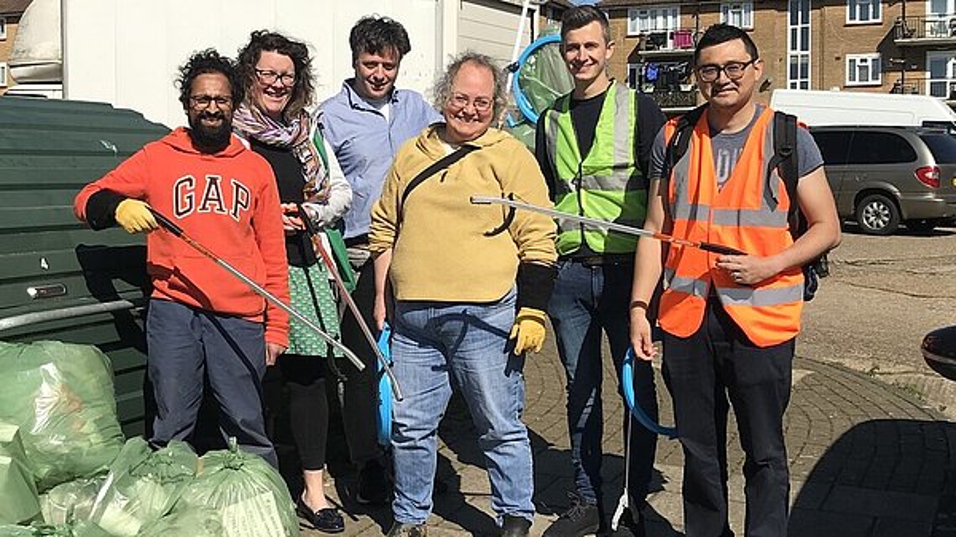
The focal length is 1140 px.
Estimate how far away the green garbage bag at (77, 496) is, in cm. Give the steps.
Edges: (39, 497), (102, 485)
Actual size ≈ 19.5 cm
Apparent size = √((102 − 39)² + (497 − 485)²) = 64 px
Depth = focal length × actual size ÷ apparent size = 1140 × 19.5 ÷ 64 = 347.3 cm
